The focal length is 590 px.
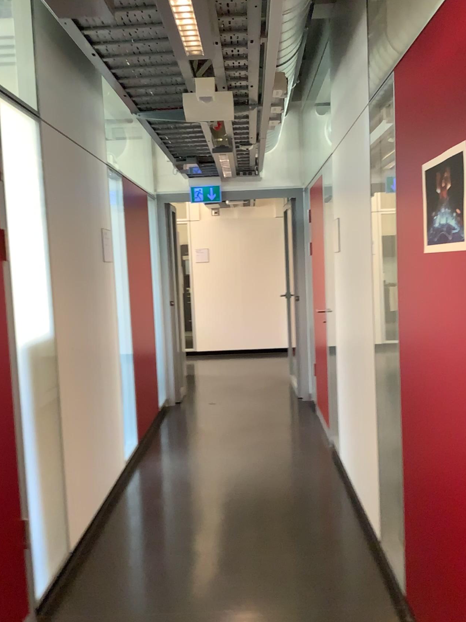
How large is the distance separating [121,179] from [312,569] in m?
2.96

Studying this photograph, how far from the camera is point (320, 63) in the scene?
3.41 metres

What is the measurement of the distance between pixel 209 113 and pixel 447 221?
1627 mm

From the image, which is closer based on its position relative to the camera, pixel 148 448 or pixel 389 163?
pixel 389 163

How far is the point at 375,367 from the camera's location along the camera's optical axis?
277cm

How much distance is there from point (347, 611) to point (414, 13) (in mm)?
2454

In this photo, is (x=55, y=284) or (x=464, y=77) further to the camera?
(x=55, y=284)

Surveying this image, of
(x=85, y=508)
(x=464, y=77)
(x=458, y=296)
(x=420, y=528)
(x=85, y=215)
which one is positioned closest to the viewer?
(x=464, y=77)

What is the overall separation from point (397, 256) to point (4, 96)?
5.50 ft

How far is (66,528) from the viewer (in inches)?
113

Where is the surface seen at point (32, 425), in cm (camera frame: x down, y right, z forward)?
(48, -83, 247)

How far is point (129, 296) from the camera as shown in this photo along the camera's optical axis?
4.56 meters

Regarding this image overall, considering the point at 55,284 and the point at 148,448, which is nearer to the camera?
the point at 55,284

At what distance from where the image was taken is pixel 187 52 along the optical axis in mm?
2209

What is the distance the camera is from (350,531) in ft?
10.2

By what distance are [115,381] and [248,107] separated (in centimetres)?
197

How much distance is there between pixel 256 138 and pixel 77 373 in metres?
2.32

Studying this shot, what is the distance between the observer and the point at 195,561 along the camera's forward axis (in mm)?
2885

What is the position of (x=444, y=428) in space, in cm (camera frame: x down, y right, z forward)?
(35, 63, 175)

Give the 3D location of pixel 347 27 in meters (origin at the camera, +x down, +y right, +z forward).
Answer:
(-1.52, 0.62, 3.17)

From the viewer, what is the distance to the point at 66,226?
3080 millimetres

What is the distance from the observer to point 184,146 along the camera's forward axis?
430 cm

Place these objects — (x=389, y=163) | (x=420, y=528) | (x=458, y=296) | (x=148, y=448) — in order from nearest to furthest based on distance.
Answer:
(x=458, y=296) → (x=420, y=528) → (x=389, y=163) → (x=148, y=448)
